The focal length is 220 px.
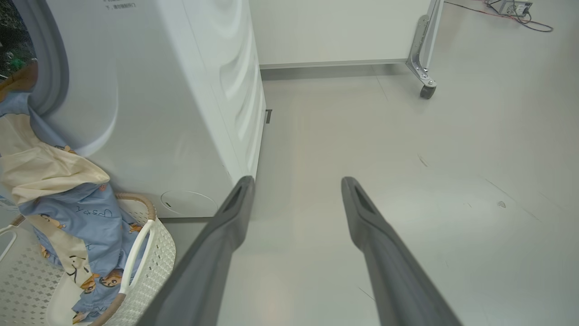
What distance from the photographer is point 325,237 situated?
49.5cm

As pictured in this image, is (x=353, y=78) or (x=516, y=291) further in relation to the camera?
(x=353, y=78)

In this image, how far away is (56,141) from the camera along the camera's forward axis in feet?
1.090

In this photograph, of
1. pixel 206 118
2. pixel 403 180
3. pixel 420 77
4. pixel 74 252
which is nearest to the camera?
pixel 206 118

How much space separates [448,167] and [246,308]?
2.016ft

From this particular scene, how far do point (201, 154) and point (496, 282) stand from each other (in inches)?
22.82

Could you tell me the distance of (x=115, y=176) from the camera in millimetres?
395

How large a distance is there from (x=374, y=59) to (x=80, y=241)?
3.660 feet

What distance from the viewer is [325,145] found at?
0.706 meters

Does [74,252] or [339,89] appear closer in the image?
[74,252]

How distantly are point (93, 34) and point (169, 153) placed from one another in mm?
168

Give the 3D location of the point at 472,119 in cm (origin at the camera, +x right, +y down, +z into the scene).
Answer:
(62.6, -21.4, 74.2)

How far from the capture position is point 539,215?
1.595ft

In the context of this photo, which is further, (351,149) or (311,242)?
(351,149)

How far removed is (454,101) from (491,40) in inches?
34.76

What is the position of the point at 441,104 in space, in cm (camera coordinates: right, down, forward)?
(56.9, -29.0, 81.7)

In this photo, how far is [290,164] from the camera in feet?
2.151

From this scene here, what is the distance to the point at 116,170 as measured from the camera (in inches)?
15.10

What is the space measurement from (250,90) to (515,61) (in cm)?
135.0

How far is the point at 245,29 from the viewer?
1.782 ft

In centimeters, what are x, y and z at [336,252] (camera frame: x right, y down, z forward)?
(10.0, 14.8, 47.0)

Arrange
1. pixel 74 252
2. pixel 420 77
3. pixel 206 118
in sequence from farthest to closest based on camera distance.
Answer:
pixel 420 77 > pixel 74 252 > pixel 206 118

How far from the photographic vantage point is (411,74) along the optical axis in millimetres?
1009
